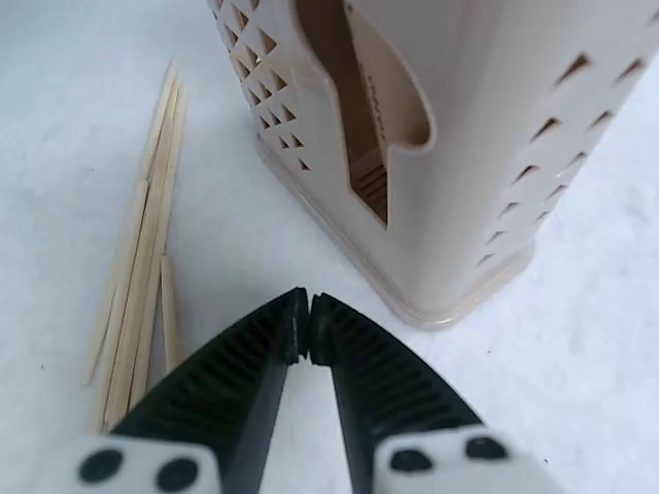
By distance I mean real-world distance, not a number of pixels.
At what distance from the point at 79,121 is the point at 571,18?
27.3cm

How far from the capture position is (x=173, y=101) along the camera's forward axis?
26.8 cm

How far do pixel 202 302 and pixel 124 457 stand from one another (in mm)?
135

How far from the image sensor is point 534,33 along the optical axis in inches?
2.68

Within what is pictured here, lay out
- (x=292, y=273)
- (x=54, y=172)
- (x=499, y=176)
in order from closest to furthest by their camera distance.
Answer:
1. (x=499, y=176)
2. (x=292, y=273)
3. (x=54, y=172)

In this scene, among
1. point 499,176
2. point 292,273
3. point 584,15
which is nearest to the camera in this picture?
point 584,15

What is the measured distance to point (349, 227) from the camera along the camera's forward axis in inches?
7.51

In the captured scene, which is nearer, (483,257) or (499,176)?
(499,176)

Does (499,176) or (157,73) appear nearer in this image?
(499,176)

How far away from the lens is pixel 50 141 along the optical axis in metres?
0.262

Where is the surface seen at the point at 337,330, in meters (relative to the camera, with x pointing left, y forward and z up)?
(0.000, 0.120, -0.022)

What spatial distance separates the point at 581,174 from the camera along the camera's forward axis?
217 mm

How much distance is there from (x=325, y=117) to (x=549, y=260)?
0.396 ft

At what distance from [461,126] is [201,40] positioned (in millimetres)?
259

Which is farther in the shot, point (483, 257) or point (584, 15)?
point (483, 257)

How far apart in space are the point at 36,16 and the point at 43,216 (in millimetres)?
185

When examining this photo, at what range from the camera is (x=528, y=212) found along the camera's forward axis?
0.455ft

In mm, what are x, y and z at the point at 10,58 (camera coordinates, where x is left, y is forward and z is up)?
(217, 305, 125)

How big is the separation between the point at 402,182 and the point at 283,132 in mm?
86

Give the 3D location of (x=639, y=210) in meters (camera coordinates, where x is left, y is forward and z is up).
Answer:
(-0.133, 0.205, 0.016)

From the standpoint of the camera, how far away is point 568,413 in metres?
0.170

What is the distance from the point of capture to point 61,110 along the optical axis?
0.274 meters

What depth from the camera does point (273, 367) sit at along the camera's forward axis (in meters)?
0.108
